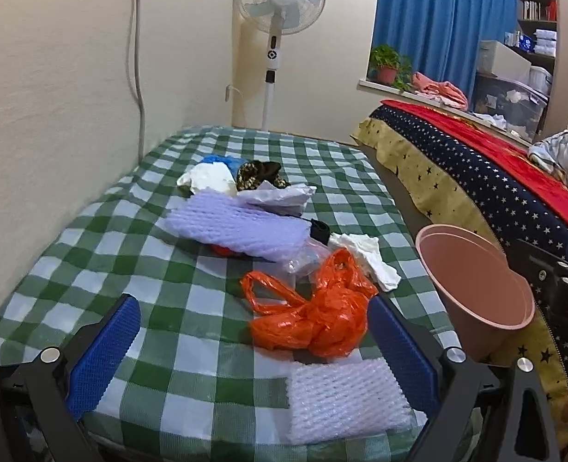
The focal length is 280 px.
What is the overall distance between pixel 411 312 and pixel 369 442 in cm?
14.9

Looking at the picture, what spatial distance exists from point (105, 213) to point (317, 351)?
0.924 feet

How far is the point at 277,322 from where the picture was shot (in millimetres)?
212

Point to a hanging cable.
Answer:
(137, 6)

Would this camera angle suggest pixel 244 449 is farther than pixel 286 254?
No

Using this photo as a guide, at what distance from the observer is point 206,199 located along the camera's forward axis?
0.320m

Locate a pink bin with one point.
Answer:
(477, 287)

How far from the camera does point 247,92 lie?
1533mm

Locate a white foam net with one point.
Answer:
[344, 397]

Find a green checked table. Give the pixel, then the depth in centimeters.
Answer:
(106, 247), 25.9 centimeters

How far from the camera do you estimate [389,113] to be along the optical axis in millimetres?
1048

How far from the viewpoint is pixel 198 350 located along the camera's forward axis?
0.196 metres

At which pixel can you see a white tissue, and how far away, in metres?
(365, 255), 0.307 metres

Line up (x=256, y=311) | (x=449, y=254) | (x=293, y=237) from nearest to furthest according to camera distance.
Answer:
(x=256, y=311) → (x=293, y=237) → (x=449, y=254)

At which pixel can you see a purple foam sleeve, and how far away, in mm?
(237, 227), 288 mm

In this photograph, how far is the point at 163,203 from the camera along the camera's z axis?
361mm

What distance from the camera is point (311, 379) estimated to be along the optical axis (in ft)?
0.574

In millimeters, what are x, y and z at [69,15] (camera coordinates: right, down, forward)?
(-231, -239, 176)

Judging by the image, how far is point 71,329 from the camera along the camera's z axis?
0.552 feet

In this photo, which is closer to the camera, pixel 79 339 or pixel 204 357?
pixel 79 339

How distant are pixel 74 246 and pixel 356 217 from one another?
377 mm

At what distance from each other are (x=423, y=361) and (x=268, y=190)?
263 millimetres

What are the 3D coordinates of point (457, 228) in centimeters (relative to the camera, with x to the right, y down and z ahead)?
(33.0, 0.0, 46.7)
